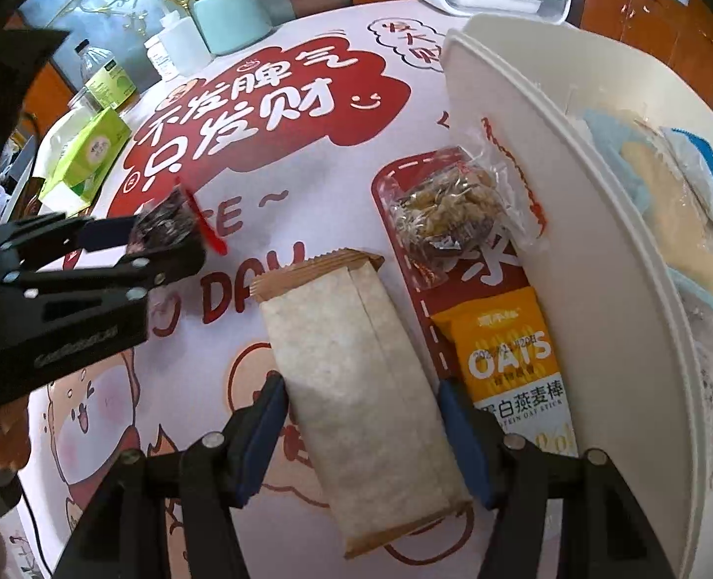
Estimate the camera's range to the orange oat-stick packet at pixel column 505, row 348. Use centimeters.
10.9cm.
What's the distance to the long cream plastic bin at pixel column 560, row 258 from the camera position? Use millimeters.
94mm.
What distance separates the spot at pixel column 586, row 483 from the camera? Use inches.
1.9in.
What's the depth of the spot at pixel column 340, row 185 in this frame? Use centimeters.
18.0cm.
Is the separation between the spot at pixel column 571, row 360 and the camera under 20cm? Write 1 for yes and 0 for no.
1
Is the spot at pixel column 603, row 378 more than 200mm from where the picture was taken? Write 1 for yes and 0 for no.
0
